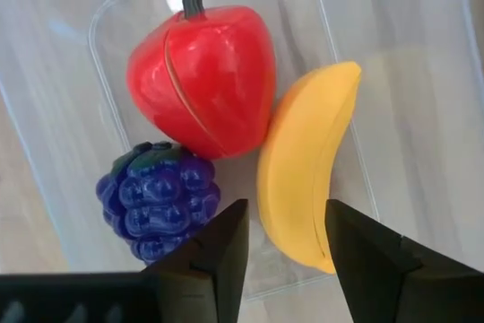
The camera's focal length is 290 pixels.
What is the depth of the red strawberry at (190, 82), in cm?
11.0
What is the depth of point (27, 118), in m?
0.155
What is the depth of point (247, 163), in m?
0.155
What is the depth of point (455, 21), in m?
0.146
